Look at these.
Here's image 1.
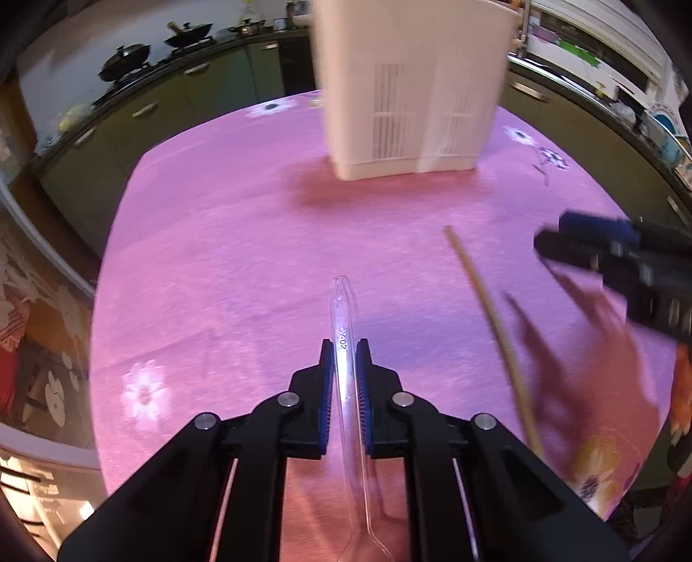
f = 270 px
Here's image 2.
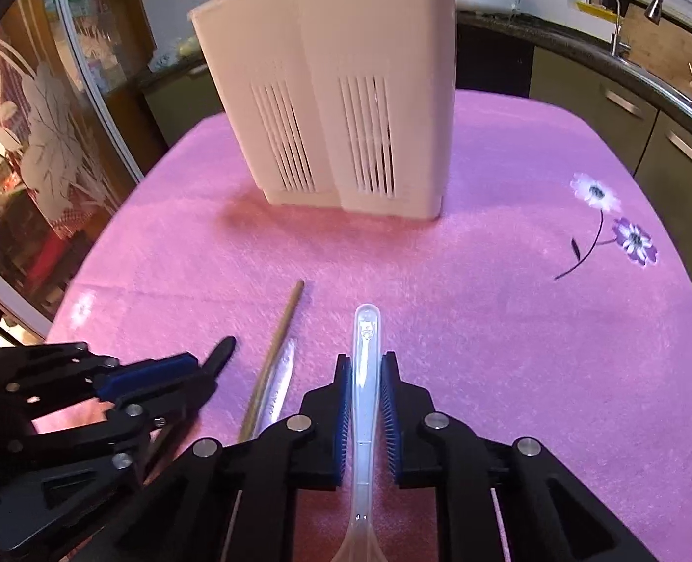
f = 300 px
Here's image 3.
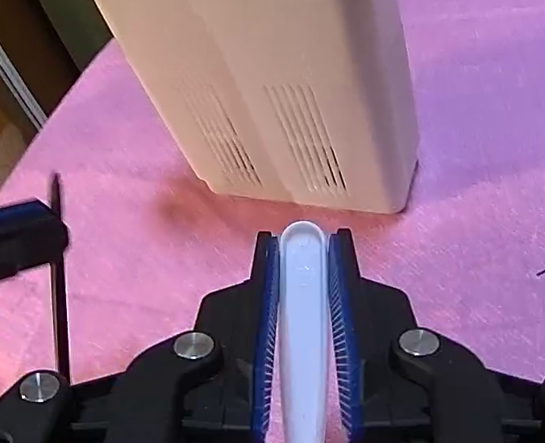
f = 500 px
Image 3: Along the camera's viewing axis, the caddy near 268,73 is 213 millimetres out.
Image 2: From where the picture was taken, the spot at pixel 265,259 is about 193 millimetres away.
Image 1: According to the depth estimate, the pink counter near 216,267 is 161 millimetres from the camera.
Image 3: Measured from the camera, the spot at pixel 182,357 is 82 millimetres away.
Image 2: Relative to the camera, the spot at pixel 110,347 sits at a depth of 171 millimetres.
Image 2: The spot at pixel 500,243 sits 171 millimetres from the camera.
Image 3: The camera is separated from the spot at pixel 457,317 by 225 millimetres.
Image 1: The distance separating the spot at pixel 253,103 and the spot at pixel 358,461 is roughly 1759 millimetres.
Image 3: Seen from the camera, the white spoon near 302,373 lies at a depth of 116 millimetres.
